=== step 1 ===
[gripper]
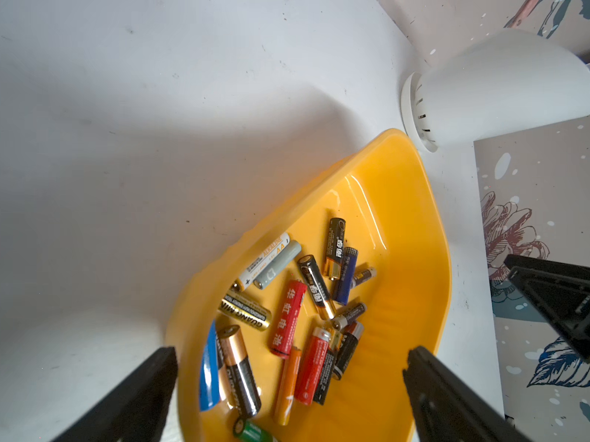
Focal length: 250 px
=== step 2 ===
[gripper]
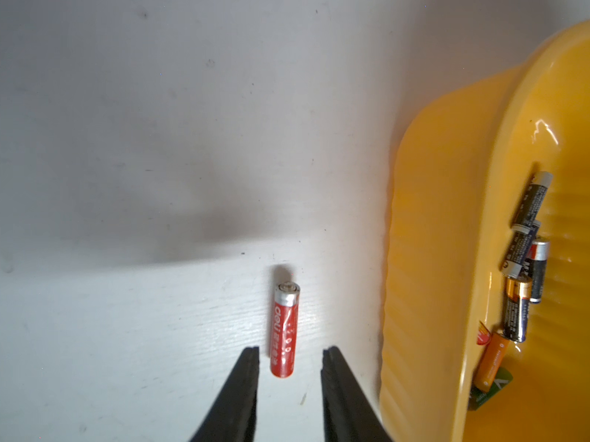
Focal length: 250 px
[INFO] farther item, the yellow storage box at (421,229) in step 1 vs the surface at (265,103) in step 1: the yellow storage box at (421,229) in step 1
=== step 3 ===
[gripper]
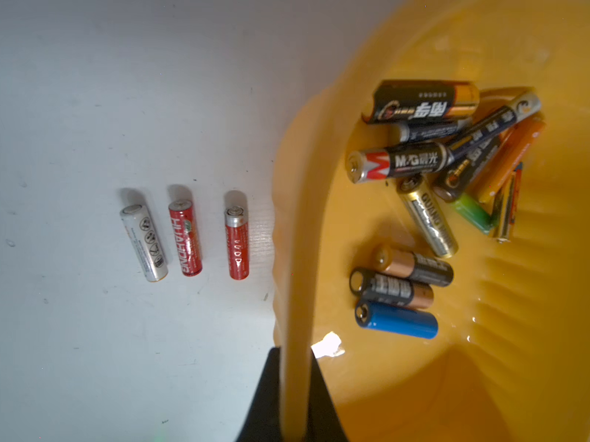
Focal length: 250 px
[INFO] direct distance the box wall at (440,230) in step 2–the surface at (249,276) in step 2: 0.092 m
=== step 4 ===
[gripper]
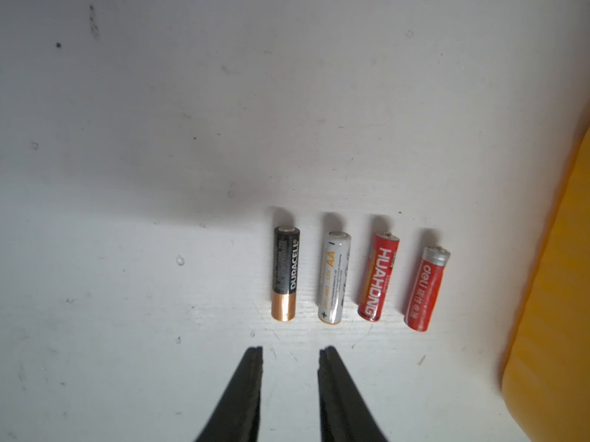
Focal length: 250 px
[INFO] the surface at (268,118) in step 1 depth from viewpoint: 0.193 m
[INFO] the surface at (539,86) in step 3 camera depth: 0.125 m
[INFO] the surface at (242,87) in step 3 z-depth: 0.124 m
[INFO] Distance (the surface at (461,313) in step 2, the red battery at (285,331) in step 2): 0.080 m
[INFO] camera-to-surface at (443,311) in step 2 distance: 0.105 m
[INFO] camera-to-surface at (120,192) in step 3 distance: 0.145 m
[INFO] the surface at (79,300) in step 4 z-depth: 0.135 m
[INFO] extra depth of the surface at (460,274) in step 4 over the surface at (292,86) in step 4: 0.036 m
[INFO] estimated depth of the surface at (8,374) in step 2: 0.107 m
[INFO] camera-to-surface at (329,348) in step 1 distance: 0.204 m
